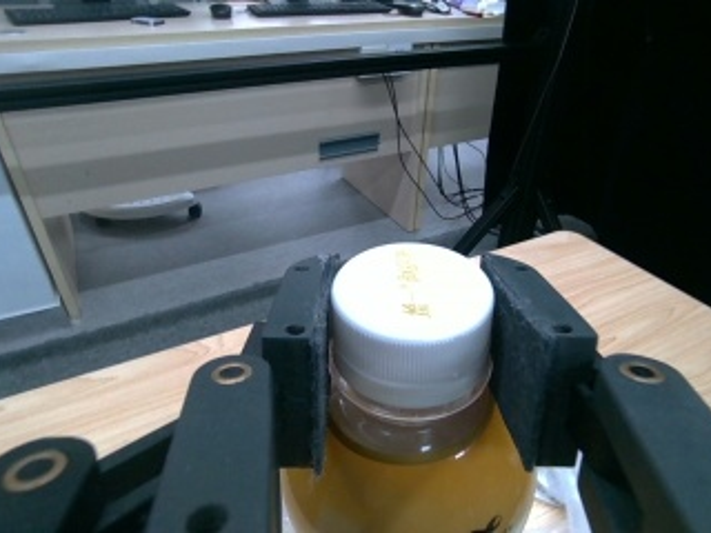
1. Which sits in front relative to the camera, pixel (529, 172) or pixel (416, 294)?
pixel (416, 294)
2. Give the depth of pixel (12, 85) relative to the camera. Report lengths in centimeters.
83.4
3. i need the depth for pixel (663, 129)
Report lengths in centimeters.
128.7
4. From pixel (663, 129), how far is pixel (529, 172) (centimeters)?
35.6
